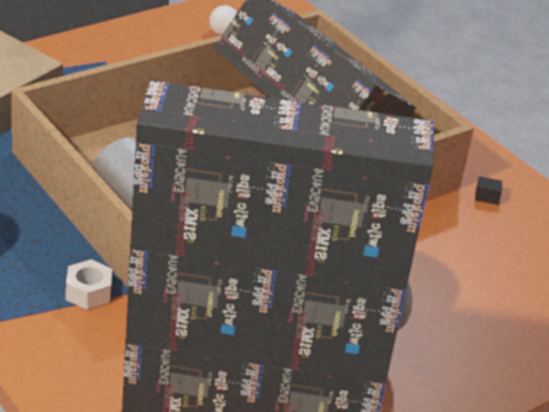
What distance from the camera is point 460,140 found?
4.420 feet

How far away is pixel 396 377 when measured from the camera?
3.818ft

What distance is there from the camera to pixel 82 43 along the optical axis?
5.069 feet

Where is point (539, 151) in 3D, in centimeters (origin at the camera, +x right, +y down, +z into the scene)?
(57.0, -11.7, 291.7)

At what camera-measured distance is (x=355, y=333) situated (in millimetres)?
984

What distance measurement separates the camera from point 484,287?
1.273 metres

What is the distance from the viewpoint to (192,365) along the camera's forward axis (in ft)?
3.348

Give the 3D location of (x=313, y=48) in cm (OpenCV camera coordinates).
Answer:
(3.8, -15.4, 132.1)

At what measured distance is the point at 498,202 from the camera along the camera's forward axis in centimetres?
137.7

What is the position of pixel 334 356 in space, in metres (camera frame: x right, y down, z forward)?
(0.044, 0.112, 1.000)

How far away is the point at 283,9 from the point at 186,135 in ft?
1.699

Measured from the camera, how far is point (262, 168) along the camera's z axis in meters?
0.905

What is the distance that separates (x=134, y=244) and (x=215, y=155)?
10.1cm

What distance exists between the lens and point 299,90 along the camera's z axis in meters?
1.319
